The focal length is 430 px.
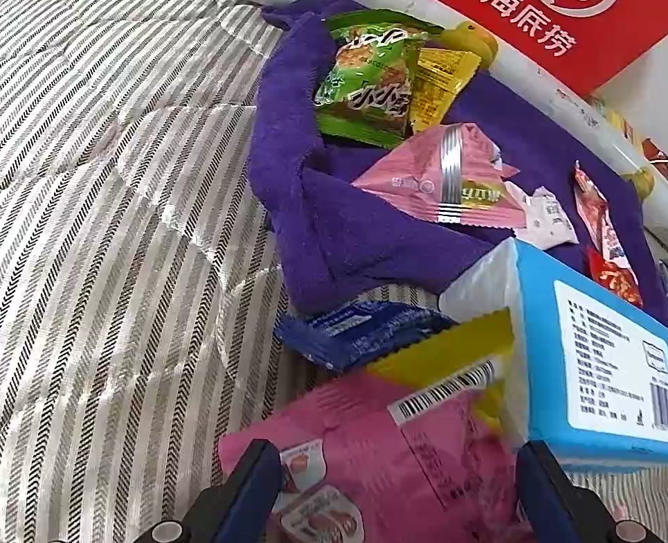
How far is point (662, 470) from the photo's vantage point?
23.4cm

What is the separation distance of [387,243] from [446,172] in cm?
4.4

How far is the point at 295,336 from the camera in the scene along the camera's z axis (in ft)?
0.52

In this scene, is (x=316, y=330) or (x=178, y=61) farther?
(x=178, y=61)

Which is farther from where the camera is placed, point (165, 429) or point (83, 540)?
point (165, 429)

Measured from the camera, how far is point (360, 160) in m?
0.23

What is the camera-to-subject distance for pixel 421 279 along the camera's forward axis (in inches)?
7.64

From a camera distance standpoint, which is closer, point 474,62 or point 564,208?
point 474,62

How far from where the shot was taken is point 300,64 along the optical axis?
20.1 cm

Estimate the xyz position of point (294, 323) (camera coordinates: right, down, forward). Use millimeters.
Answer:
(-15, 19, 162)

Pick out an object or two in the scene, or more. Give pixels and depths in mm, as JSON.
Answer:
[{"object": "magenta snack bag", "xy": [399, 478], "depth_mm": 97}]

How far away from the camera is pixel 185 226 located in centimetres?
17.3

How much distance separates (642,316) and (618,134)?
25.7cm

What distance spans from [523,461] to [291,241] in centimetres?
10.9

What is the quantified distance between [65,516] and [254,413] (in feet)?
0.26

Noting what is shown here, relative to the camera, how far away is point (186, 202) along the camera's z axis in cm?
18.0

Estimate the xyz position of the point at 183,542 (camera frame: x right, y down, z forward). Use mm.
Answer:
(-32, 51, 67)

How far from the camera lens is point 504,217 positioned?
18.1 cm
